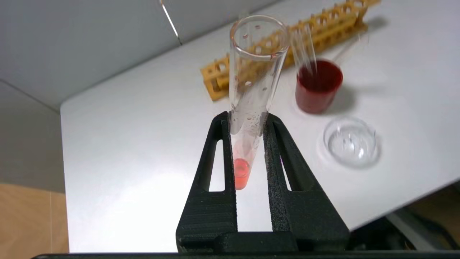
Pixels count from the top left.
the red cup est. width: 8 cm
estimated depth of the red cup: 44 cm
